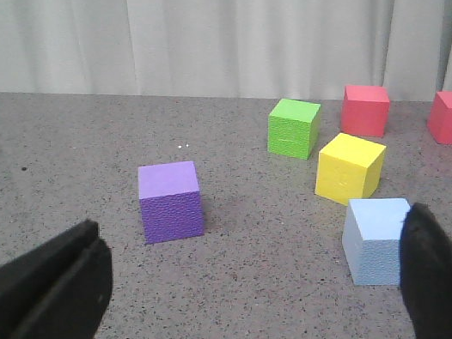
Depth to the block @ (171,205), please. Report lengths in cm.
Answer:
42.3 cm.
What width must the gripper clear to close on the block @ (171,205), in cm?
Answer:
5.8 cm.
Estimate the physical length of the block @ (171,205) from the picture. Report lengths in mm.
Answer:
81 mm.
